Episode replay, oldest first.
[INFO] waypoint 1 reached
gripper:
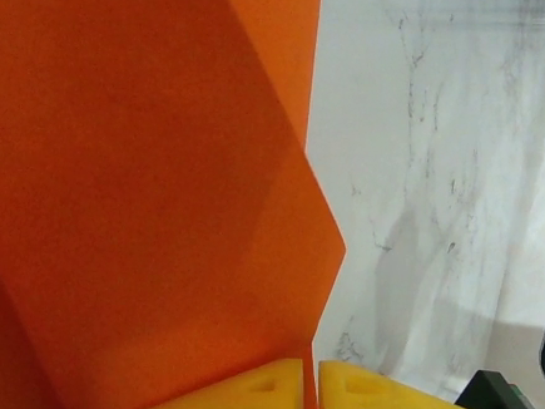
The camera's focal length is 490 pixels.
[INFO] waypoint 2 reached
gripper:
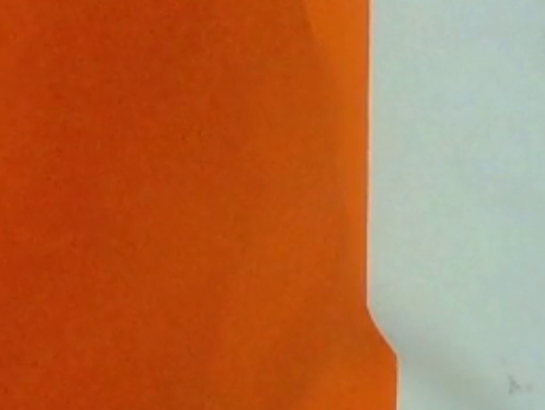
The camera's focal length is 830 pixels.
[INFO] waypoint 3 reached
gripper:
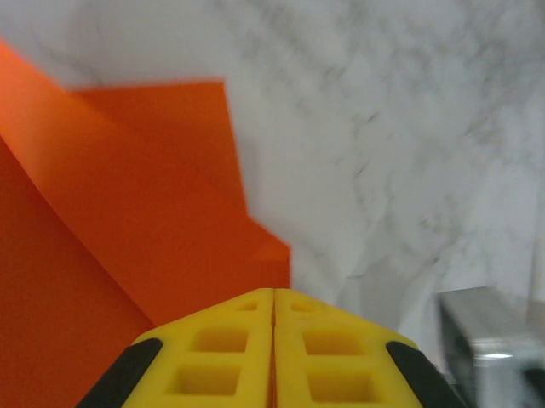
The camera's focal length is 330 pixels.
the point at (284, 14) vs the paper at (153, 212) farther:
The point at (284, 14).
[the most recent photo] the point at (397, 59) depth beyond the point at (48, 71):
0.13 m.
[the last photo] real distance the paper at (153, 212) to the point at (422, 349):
0.26 m.
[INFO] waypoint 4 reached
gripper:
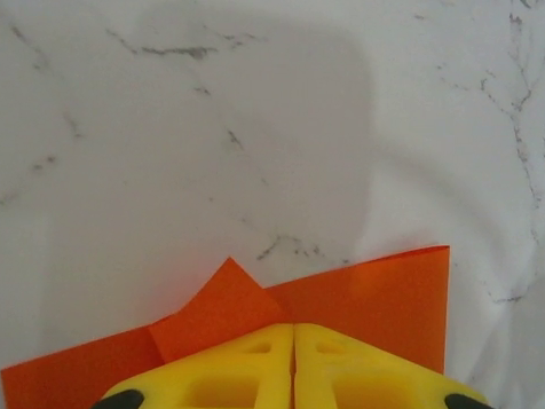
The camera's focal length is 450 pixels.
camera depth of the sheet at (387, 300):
0.11 m.
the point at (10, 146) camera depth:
0.06 m.
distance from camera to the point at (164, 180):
0.08 m.
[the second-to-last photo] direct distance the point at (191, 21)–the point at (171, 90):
0.03 m.
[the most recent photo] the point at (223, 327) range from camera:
0.08 m.
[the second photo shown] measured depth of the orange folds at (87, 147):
0.07 m.
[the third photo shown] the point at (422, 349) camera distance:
0.27 m.
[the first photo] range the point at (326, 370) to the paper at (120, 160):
0.05 m.
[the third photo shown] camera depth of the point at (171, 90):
0.12 m.
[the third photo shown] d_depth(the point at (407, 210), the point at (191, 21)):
0.12 m.
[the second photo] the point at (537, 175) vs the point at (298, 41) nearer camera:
The point at (298, 41).
